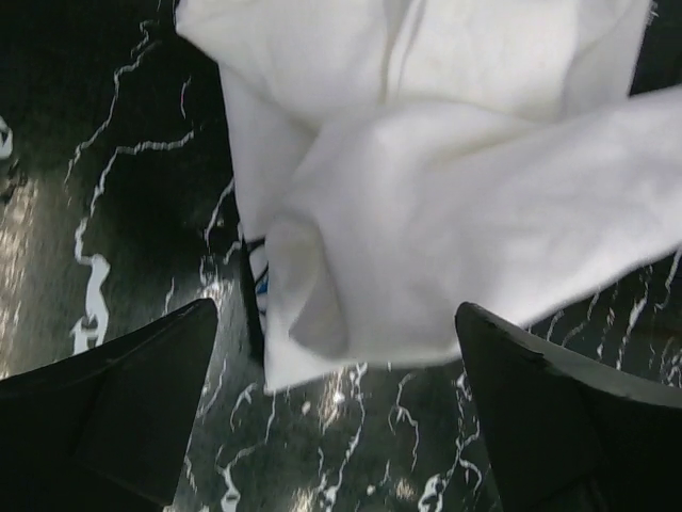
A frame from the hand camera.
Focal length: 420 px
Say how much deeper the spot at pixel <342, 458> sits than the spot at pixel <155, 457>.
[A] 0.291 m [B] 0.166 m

[B]

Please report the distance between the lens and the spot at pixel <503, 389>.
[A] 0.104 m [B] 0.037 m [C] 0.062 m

[A]

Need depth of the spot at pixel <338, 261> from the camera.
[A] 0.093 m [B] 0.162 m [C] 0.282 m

[B]

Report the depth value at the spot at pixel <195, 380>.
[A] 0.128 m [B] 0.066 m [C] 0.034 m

[A]

